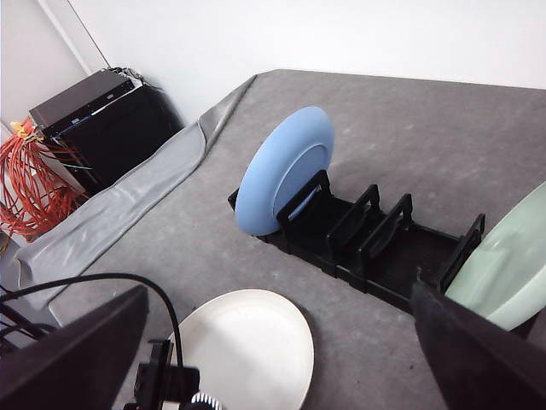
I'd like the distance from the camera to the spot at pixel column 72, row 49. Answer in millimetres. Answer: approximately 2142 millimetres
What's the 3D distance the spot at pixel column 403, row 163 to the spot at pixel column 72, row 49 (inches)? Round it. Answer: approximately 86 inches
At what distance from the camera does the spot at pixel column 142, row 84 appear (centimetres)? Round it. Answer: approximately 177 centimetres
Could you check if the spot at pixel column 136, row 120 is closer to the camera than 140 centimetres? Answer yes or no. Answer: no
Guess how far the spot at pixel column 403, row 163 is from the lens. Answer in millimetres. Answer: approximately 632 millimetres
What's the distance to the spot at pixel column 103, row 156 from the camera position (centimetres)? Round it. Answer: approximately 176 centimetres
